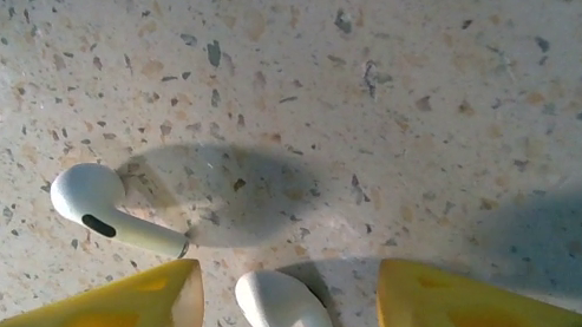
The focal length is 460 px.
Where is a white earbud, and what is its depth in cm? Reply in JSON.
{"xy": [113, 215], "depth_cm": 9.9}
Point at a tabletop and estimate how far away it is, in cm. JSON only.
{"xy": [375, 0], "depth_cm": 8.2}
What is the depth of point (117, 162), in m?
0.108
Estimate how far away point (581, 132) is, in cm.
8.0
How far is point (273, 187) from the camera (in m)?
0.100
